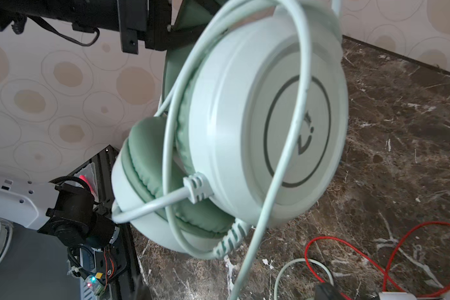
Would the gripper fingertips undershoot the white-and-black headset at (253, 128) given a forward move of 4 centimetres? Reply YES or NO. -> NO
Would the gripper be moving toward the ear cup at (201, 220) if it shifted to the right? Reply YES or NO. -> NO
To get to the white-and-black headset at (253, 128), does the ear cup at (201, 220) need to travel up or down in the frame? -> Up
